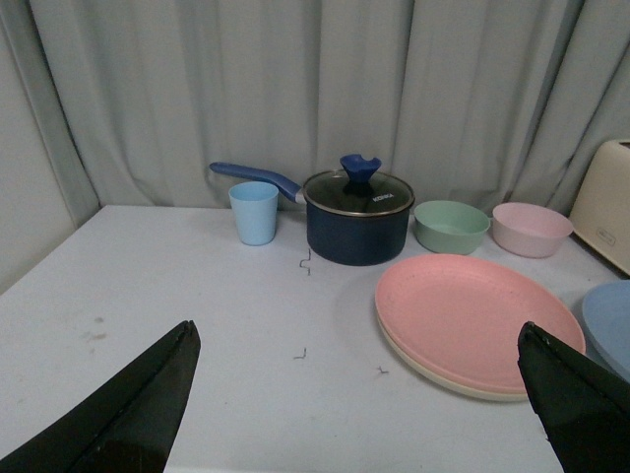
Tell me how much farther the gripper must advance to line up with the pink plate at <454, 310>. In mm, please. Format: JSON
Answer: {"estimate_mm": 300}
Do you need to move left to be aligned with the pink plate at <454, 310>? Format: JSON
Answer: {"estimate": false}
